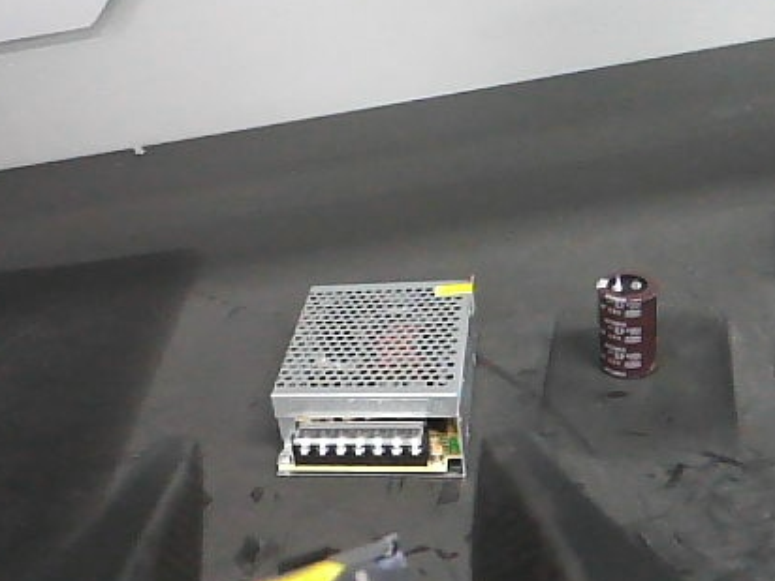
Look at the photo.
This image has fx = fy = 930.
Teleop here, how wide is the perforated power supply at pixel <373, 386> so I can set the jaws (millimeters)? -> About 99 millimeters.
